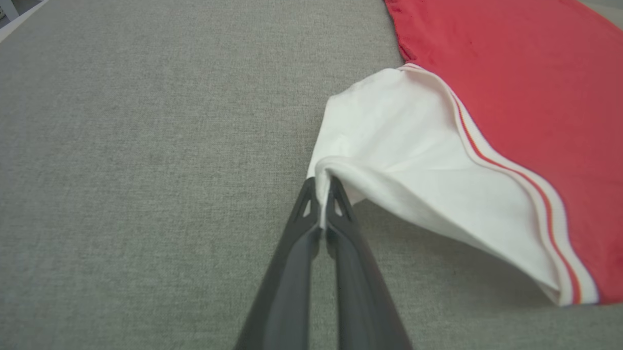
Query: Give the depth of the spot at pixel column 402, row 6 relative to the camera. Roughly is fine.
Result: Depth: 24 centimeters.
Query: Is it the case that the spot at pixel column 493, row 137 lies farther from the camera than the spot at pixel column 388, row 237?
Result: yes
Query: i need the depth for the spot at pixel column 250, row 26
Roughly is fine.
Result: I'd say 21 centimeters.
